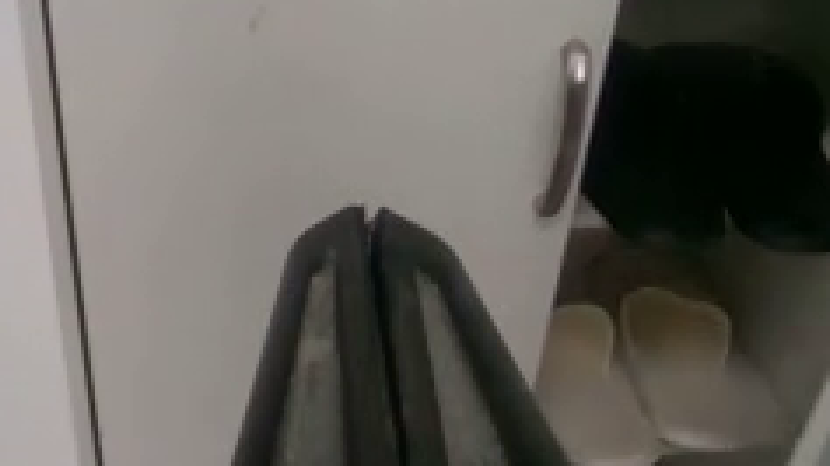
- Which side of the white slipper, left or right in the image, would need padding to protect it from a sideways knock against the curved metal handle?
[a] right
[b] left
- b
- Suppose a coordinate system puts the white slipper at a lower x than the curved metal handle. Toward which image side, left or right, does x increase?
[a] left
[b] right
- a
- If the gripper always grabs whichever remaining object is closest to the camera, would it grab the white slipper earlier than the curved metal handle?
[a] no
[b] yes
- a
- Suppose a depth-based mist overlay is applied to the picture. Which of the curved metal handle or the white slipper would be hidden less by the mist?
[a] the curved metal handle
[b] the white slipper
- a
